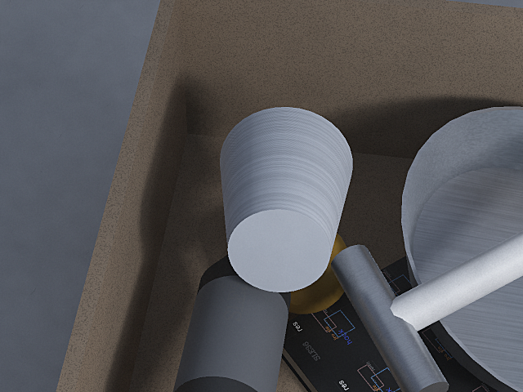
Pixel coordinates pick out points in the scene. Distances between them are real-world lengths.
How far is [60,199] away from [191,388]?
1.014 ft

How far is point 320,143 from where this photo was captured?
852 millimetres

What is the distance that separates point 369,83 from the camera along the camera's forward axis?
39.54 inches

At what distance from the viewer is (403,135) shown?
41.19 inches

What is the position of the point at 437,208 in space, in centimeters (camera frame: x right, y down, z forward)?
(12.5, 0.9, 93.7)

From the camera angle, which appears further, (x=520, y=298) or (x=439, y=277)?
(x=520, y=298)

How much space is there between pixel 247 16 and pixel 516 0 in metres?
0.33

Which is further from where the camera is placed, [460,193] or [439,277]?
[460,193]

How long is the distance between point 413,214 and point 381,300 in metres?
0.10

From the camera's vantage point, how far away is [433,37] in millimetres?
957

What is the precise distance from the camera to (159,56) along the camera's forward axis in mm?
904

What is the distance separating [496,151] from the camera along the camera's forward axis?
96.8cm

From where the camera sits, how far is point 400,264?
3.221 ft

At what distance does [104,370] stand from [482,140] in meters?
0.33

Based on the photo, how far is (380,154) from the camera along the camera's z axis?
1.07 metres

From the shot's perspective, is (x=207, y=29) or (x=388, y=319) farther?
(x=207, y=29)

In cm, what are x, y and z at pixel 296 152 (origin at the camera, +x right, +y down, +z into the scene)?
(2.2, -2.8, 83.6)
